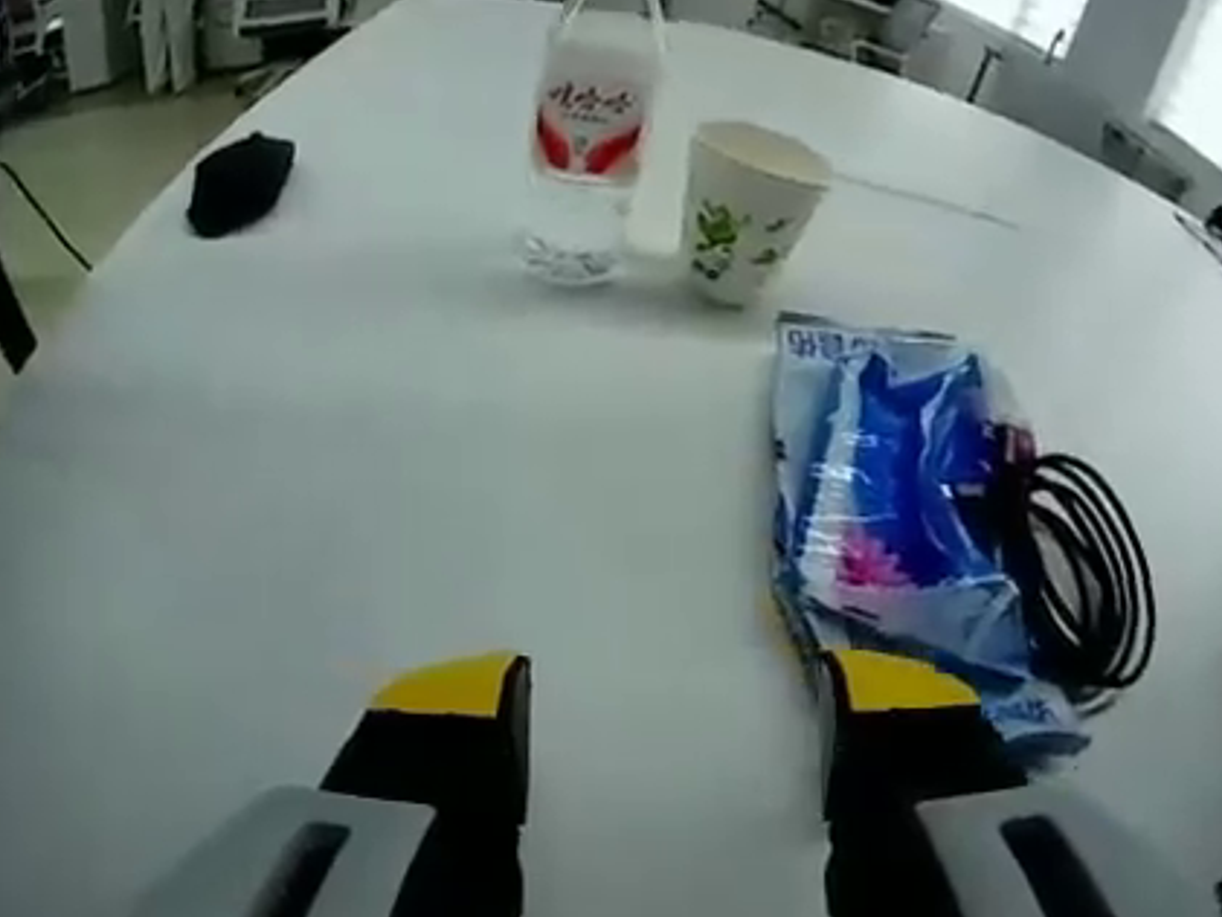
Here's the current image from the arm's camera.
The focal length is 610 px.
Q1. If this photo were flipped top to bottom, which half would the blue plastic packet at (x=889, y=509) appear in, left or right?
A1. right

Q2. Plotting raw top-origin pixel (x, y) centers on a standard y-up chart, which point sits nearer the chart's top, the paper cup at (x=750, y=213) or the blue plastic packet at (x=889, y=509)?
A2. the blue plastic packet

